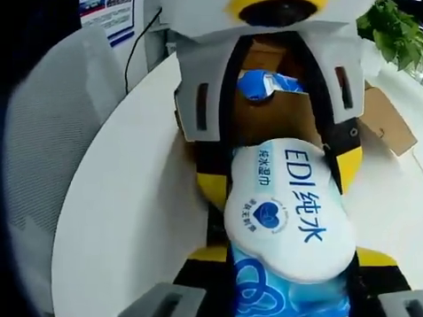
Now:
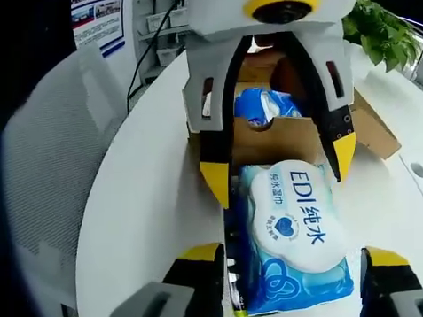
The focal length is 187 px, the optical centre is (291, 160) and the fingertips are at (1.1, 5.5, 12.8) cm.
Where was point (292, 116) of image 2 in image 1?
[296, 92]
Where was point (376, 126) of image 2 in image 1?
[391, 114]
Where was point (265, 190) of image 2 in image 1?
[249, 168]
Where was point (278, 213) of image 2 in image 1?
[262, 197]
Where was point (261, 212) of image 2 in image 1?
[238, 193]
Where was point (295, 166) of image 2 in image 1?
[293, 144]
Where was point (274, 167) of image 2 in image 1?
[265, 143]
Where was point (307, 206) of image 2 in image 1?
[302, 191]
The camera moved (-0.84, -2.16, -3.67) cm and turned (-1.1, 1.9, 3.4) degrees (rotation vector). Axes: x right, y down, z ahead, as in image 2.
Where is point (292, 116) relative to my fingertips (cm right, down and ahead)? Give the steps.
In image 1: (296, 92)
Lens distortion: small
Without the rotation = (296, 92) rotated by (1.1, -1.9, -3.4) degrees = (286, 88)
Parallax in y = 88 - 116 = -28 px
Pixels from centre = 88 - 160 = -72 px
Depth = (focal length * move down - pixels from centre * move ahead) / parallax = (187 * (-2.16) - (-72) * (-3.67)) / (-28) = (-403.92 - 264.24) / (-28) = -668.16 / (-28) = 23.9 cm
Right of the camera = (x - centre x) * depth / focal length = (292 - 291) * 23.9 / 187 = 0.1 cm
Down from the camera = (y - centre y) * depth / focal length = (116 - 160) * 23.9 / 187 = -5.6 cm
From the fingertips = (right, down, depth) - fingertips = (0.1, -5.6, 23.9) - (1.1, 5.5, 12.8) = (-1.0, -11.1, 11.1) cm
Is that point where the fingertips would close? no
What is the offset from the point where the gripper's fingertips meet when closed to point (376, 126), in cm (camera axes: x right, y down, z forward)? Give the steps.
In image 1: (391, 114)
Lens distortion: too large to triangulate
Estimated depth: about 21.6 cm
Right of the camera: about 10.6 cm
Down from the camera: about -4.3 cm
From the fingertips = (right, down, depth) - fingertips = (10.6, -4.3, 21.6) - (1.1, 5.5, 12.8) = (9.5, -9.8, 8.8) cm
Is that point where the fingertips would close? no
